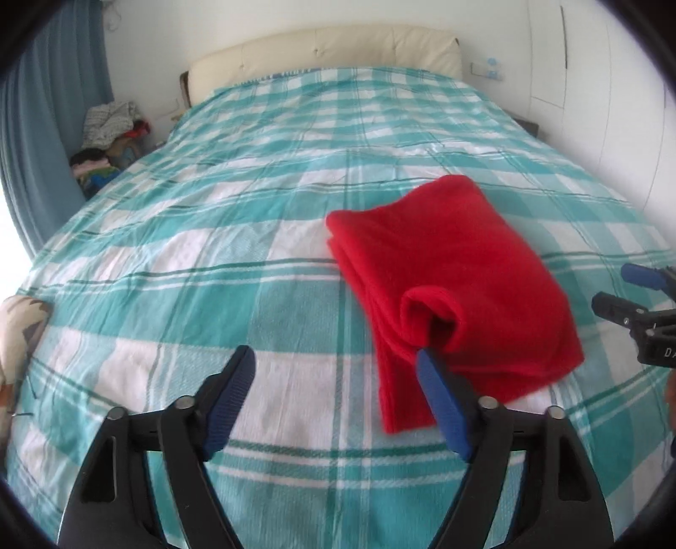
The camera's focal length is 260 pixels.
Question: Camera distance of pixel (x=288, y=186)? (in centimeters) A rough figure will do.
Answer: 38 centimetres.

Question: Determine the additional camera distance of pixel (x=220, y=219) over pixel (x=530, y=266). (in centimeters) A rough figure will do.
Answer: 16 centimetres.

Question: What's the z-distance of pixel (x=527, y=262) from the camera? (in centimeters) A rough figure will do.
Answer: 18 centimetres.

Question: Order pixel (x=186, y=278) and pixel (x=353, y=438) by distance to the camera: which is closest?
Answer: Pixel (x=353, y=438).

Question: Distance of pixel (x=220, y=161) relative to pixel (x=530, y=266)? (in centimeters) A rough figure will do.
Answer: 67 centimetres.

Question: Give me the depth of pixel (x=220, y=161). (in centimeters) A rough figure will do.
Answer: 57 centimetres.

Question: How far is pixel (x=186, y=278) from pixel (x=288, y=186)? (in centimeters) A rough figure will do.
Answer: 21 centimetres.

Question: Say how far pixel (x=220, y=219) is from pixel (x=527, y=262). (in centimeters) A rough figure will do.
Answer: 37 centimetres.

